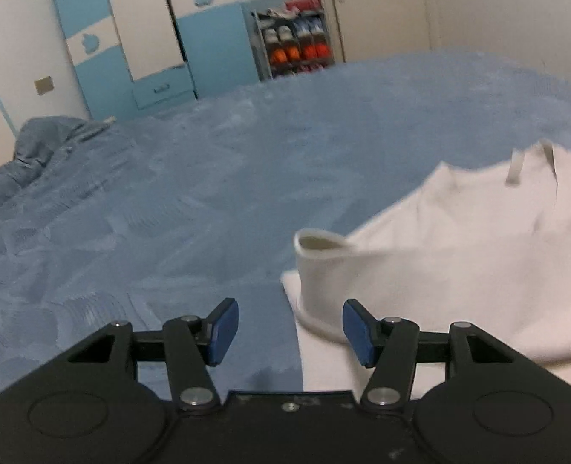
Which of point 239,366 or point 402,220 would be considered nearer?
point 239,366

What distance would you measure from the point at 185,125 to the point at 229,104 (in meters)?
0.132

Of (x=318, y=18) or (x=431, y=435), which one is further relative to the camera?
(x=318, y=18)

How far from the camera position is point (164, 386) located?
183mm

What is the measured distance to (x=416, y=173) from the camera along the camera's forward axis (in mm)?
306

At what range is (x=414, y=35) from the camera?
76.24 inches

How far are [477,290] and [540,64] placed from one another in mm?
1774

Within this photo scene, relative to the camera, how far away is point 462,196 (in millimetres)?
256

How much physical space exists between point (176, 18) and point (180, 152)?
1382 millimetres

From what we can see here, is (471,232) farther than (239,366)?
Yes

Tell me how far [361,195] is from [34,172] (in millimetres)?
923

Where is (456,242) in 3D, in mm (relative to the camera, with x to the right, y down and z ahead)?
(128, 7, 218)

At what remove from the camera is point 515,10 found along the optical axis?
1091 mm

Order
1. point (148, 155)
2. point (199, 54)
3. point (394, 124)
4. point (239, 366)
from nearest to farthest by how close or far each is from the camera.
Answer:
point (239, 366) → point (394, 124) → point (148, 155) → point (199, 54)

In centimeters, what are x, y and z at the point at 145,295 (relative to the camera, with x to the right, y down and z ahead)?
(-12.3, 5.6, 26.3)

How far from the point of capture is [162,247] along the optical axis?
31.9cm

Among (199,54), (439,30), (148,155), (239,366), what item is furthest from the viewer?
(439,30)

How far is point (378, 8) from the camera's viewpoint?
1.827 meters

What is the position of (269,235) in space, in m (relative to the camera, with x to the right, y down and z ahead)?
(-0.015, 0.003, 0.288)

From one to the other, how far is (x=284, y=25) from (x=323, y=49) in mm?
308

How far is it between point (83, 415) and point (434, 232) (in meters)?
0.246

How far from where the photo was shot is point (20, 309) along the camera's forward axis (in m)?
0.287

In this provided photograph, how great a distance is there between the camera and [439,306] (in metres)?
0.174
